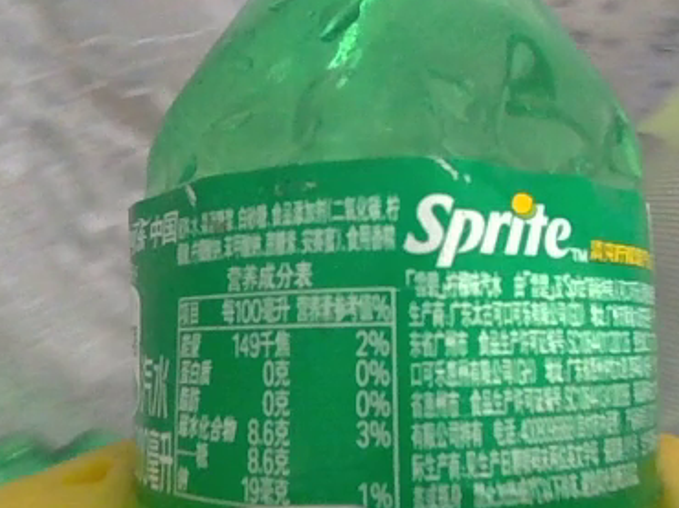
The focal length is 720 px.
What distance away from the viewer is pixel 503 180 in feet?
0.207

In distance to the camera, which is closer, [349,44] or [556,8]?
[349,44]

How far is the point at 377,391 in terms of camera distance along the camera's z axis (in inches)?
2.37

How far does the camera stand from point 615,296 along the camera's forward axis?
0.069 m

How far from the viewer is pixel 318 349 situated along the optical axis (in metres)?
0.062

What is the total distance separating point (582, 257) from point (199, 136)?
3.9 cm

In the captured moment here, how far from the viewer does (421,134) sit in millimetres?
64

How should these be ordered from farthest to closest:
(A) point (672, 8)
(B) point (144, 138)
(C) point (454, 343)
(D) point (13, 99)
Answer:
(A) point (672, 8) → (B) point (144, 138) → (D) point (13, 99) → (C) point (454, 343)

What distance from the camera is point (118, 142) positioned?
373 millimetres

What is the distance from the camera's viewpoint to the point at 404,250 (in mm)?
61

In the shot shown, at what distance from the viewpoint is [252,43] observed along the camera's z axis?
0.076 m

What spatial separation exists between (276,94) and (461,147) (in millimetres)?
19

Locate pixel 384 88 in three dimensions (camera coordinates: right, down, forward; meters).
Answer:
(0.004, -0.015, 0.067)

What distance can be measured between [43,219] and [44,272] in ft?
0.086

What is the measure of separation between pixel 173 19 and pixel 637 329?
16.30 inches

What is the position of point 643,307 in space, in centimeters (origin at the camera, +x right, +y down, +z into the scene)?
(3.2, 0.6, 7.4)

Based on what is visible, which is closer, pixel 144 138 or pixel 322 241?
pixel 322 241

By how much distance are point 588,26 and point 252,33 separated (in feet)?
1.592

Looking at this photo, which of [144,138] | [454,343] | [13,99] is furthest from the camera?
[144,138]

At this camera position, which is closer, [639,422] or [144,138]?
[639,422]

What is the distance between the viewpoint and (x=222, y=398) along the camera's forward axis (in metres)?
0.065

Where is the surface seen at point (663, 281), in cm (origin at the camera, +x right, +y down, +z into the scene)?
(15.1, 1.3, 32.8)

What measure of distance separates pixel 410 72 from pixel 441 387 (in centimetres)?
2.9
